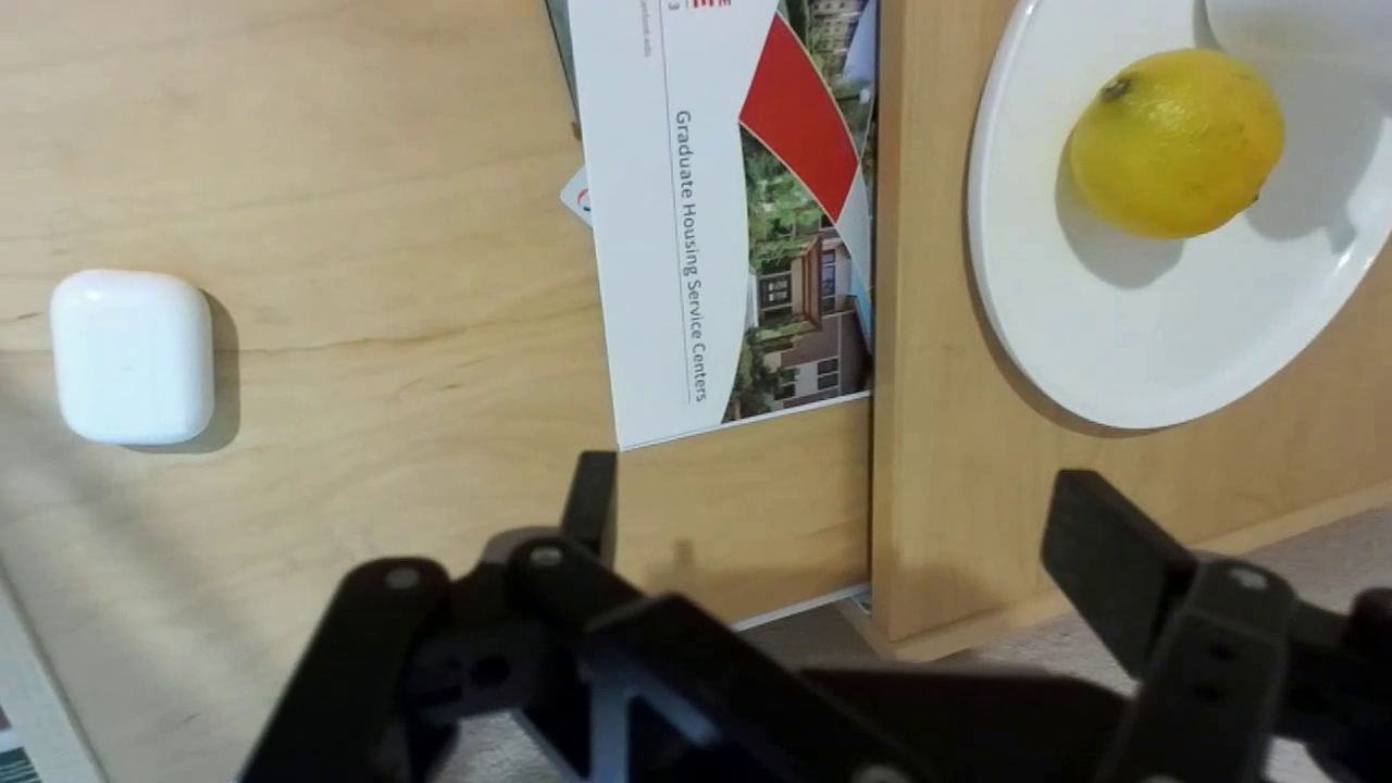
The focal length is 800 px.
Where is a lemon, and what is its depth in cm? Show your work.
Pixel: (1177, 143)
Endpoints: (1097, 96), (1258, 191)
Apparent size = sqrt((1258 - 1097)^2 + (191 - 96)^2) = 187 px
Physical size: about 7.0 cm
Distance = focal length * physical size / apparent size = 800 * 7.0 / 187 = 29.9 cm
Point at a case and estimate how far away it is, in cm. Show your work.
Pixel: (132, 358)
Endpoints: (132, 271), (132, 444)
Apparent size = 444 - 271 = 173 px
Physical size: about 5.9 cm
Distance = focal length * physical size / apparent size = 800 * 5.9 / 173 = 27.3 cm
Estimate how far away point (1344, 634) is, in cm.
11.2
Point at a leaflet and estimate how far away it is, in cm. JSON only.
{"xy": [662, 240], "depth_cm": 33.1}
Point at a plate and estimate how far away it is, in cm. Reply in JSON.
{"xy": [1131, 348], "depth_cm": 38.6}
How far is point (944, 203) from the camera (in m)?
0.338
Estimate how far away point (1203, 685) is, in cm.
8.6
